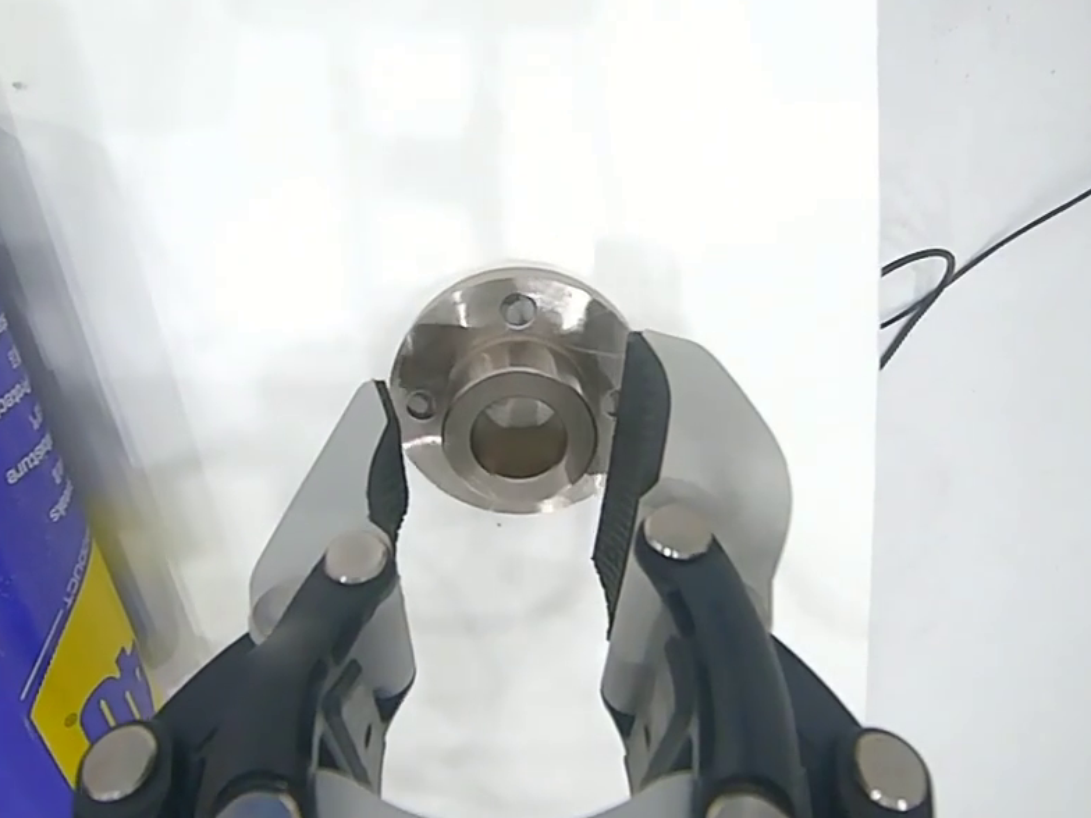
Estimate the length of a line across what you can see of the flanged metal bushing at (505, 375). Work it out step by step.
Real span ≈ 4.9 cm
Edge pixels: (486, 508), (522, 267)
Span in pixels = sqrt((522 - 486)^2 + (508 - 267)^2) = 244 px
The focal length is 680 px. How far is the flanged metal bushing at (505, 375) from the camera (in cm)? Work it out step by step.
Distance = focal length * real span / span in pixels = 680 * 4.9 / 244 = 13.7 cm
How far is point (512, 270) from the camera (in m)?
0.142
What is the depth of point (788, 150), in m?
0.136
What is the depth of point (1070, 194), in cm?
67.4
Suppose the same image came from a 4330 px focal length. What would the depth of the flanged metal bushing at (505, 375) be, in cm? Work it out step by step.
Distance = focal length * real span / span in pixels = 4330 * 4.9 / 244 = 87.0 cm
